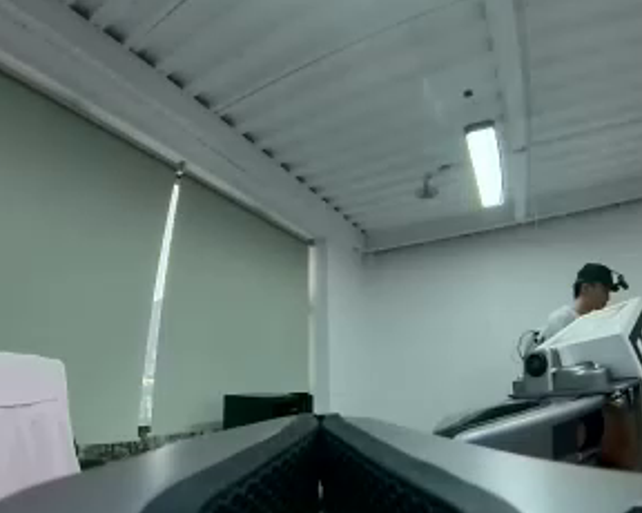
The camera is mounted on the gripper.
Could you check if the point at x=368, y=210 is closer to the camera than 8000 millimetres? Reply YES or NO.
YES
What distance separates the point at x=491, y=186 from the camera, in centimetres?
245.5 centimetres
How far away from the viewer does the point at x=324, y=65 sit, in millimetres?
1902 millimetres
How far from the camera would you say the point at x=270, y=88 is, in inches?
81.4 inches
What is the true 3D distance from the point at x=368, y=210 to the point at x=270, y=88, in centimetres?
199.4 centimetres
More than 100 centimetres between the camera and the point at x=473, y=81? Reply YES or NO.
YES
